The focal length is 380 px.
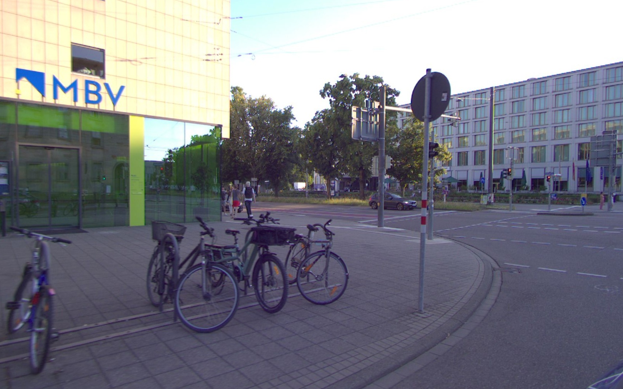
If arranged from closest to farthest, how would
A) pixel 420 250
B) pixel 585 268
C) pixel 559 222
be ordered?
pixel 585 268 → pixel 420 250 → pixel 559 222

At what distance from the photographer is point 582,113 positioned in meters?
71.9

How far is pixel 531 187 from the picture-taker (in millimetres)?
73205

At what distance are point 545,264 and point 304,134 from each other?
160 feet

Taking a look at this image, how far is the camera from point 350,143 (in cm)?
5067

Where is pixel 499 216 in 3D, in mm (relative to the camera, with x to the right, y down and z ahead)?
(11080, 1247, 23278)

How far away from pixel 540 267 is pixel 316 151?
4663cm

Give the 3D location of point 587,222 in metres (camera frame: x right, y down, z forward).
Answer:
(12.87, 1.29, 18.59)

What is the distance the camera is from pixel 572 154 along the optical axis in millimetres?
73000

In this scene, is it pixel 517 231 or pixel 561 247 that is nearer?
pixel 561 247

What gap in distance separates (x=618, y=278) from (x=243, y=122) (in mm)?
65949

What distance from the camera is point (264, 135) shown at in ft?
222

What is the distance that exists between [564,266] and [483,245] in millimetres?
3556

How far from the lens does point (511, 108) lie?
264ft

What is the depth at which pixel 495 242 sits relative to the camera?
39.7ft

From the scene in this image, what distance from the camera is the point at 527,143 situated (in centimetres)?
7839

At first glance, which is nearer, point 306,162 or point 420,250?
point 420,250

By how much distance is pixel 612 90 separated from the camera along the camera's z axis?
226 ft

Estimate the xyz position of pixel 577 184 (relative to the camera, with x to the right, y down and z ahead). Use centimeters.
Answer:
(4823, -182, 7232)

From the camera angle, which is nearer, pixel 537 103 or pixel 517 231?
pixel 517 231

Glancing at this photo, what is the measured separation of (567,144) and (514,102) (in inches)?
502

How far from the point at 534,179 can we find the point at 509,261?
261 feet

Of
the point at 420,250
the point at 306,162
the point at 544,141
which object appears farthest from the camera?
the point at 544,141
